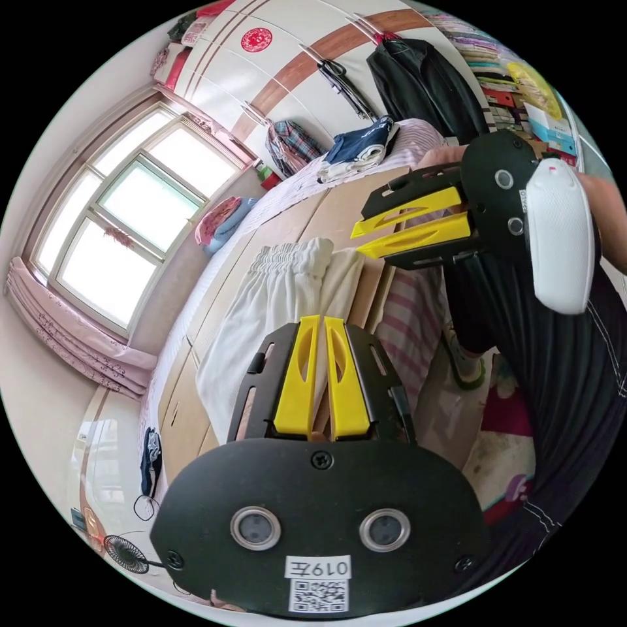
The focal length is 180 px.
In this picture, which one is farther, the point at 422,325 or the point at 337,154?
the point at 337,154

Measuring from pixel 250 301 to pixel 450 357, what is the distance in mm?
849

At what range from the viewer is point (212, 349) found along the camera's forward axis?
1.381ft

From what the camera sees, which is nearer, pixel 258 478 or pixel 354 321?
pixel 258 478

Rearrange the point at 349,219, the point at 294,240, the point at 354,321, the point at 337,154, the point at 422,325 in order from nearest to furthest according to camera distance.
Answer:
the point at 354,321 < the point at 422,325 < the point at 349,219 < the point at 294,240 < the point at 337,154

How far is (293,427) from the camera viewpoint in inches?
2.43

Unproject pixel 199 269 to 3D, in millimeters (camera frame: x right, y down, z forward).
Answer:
(-1518, -615, 2066)

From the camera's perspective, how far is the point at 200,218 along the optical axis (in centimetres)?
201.3

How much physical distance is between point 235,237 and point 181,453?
163.5cm

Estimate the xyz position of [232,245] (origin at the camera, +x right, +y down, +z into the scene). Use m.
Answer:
(-0.699, -0.588, 1.371)

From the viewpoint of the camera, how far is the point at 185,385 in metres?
0.626

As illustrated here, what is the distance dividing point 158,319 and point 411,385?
2.601m

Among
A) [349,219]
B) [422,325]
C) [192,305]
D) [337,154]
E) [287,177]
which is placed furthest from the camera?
[287,177]

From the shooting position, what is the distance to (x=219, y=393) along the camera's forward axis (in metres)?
0.313

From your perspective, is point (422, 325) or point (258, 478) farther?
point (422, 325)

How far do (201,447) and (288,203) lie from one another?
45.02 inches

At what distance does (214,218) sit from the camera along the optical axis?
5.581 feet

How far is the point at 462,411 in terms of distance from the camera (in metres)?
0.579

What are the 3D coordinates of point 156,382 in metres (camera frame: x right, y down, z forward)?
(-1.492, 0.611, 1.260)

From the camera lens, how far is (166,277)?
1.810 m

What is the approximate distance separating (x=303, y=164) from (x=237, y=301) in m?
2.136

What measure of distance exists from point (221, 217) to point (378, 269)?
6.982 ft

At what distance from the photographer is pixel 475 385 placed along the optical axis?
1.815 feet
